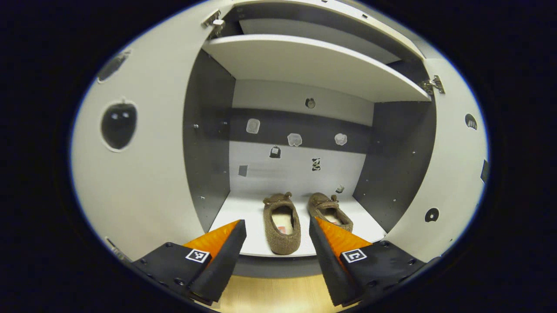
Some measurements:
Please give distance of the low shelf at column 243, row 208 from the shoe cabinet at column 313, row 65. [inches] Roughly is fine.
approximately 20 inches
Measure the spot at column 318, row 162 to the spot at column 286, row 144, straight line. [inches] Roughly is fine.
approximately 6 inches
What's the distance to the spot at column 318, row 162 from the camera position? [inches] Roughly is fine.
approximately 19 inches
Say the depth of the shoe cabinet at column 313, row 65. [inches] Roughly is fine.
approximately 10 inches
the low shelf at column 243, row 208 vs the spot at column 347, row 81, which is further away
the low shelf at column 243, row 208
Guess how far the spot at column 301, row 161 is from the lens. [inches] Roughly is fine.
approximately 19 inches
